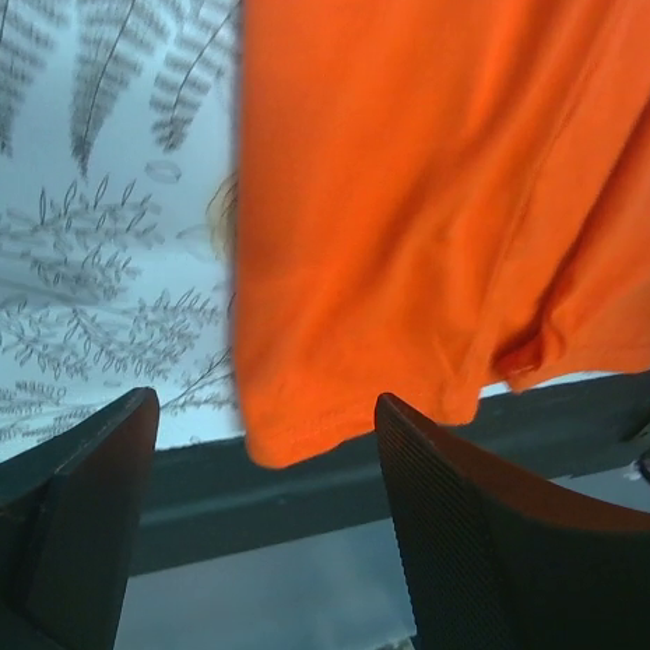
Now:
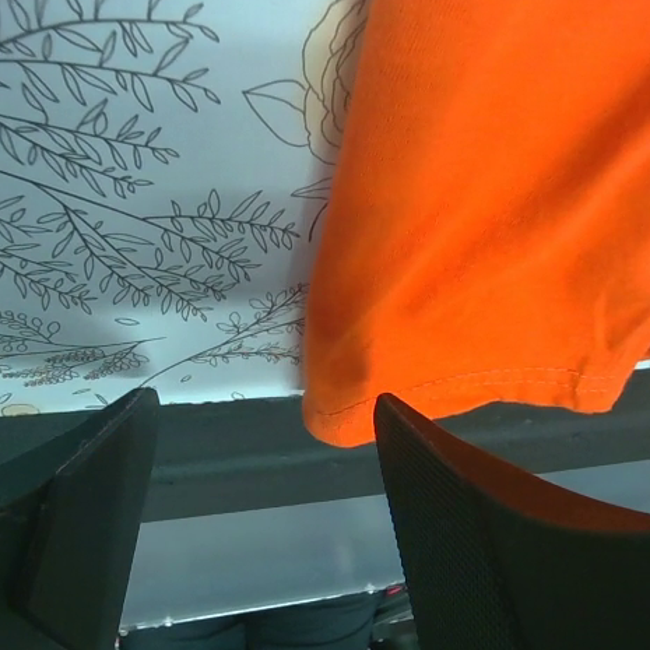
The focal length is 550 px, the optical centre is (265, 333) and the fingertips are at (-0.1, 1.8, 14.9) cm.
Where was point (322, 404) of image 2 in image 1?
[256, 436]
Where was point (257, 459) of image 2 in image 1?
[217, 501]
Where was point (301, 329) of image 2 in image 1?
[233, 379]
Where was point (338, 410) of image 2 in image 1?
[269, 440]
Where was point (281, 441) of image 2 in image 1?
[234, 481]
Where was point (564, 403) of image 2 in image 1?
[436, 419]
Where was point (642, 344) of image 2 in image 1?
[478, 368]
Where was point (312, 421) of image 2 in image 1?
[255, 450]
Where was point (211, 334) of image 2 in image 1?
[171, 389]
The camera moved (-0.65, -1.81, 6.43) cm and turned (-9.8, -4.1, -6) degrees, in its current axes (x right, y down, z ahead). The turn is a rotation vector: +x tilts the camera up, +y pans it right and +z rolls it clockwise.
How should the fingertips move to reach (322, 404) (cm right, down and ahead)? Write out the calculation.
In image 1: (256, 436)
Lens distortion: small
Without the rotation = (256, 436) rotated by (9.8, 4.1, 6) degrees = (290, 341)
Shift in y = 341 - 404 = -63 px
Pixels from centre = 341 - 333 = 8 px
Depth = (focal length × move down - pixels from centre × move ahead) / shift = (550 × (-1.81) - 8 × 6.43) / (-63) = (-995.5 - 51.44) / (-63) = -1046.94 / (-63) = 16.6 cm
Right of the camera = (x - centre x) × depth / focal length = (322 - 265) × 16.6 / 550 = 1.7 cm
Down from the camera = (y - centre y) × depth / focal length = (404 - 333) × 16.6 / 550 = 2.1 cm
Offset = (right, down, depth) - fingertips = (1.7, 2.1, 16.6) - (-0.1, 1.8, 14.9) = (1.8, 0.3, 1.7) cm
Would the fingertips close on that exact spot? maybe
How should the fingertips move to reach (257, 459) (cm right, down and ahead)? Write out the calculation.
In image 1: (217, 501)
Lens distortion: small
Without the rotation = (217, 501) rotated by (9.8, 4.1, 6) degrees = (246, 398)
Shift in y = 398 - 459 = -61 px
Pixels from centre = 398 - 333 = 65 px
Depth = (focal length × move down - pixels from centre × move ahead) / shift = (550 × (-1.81) - 65 × 6.43) / (-61) = (-995.5 - 417.95) / (-61) = -1413.45 / (-61) = 23.2 cm
Right of the camera = (x - centre x) × depth / focal length = (257 - 265) × 23.2 / 550 = -0.3 cm
Down from the camera = (y - centre y) × depth / focal length = (459 - 333) × 23.2 / 550 = 5.3 cm
Offset = (right, down, depth) - fingertips = (-0.3, 5.3, 23.2) - (-0.1, 1.8, 14.9) = (-0.2, 3.5, 8.3) cm
Would the fingertips close on that exact spot? no
